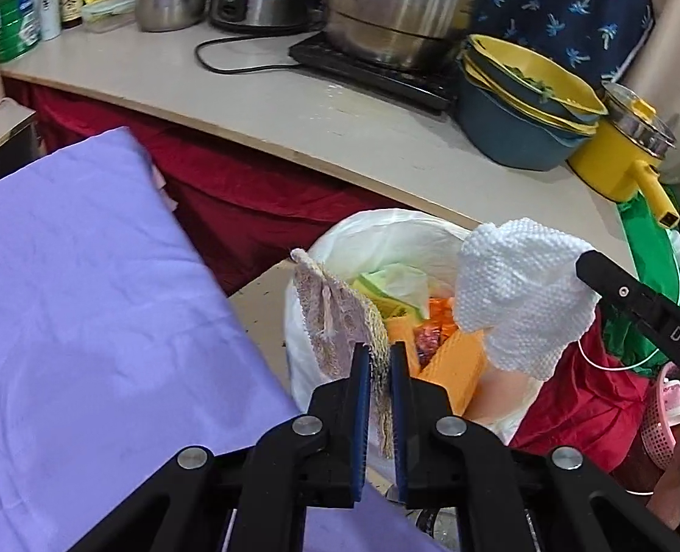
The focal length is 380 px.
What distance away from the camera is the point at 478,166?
0.48 m

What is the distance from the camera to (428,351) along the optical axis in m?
0.37

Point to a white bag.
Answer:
(318,256)

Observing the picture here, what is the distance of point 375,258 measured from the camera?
0.43 metres

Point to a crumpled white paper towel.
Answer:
[519,287]

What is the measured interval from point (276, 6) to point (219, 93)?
300mm

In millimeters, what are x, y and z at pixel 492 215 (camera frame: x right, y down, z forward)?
(181, -72, 416)

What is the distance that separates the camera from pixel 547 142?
0.43 meters

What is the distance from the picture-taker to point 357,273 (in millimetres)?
415

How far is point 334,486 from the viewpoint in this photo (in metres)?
0.07

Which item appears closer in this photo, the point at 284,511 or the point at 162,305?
the point at 284,511

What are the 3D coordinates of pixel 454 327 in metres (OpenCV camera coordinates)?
(0.122, 0.056, 0.388)

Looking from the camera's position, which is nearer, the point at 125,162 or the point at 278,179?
the point at 125,162

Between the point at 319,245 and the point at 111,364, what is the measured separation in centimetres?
21.7

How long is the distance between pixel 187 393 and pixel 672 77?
938mm

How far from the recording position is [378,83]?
52.8 cm

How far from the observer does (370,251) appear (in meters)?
0.41

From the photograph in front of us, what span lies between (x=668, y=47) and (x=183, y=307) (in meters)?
0.91

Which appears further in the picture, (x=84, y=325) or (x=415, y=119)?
(x=415, y=119)
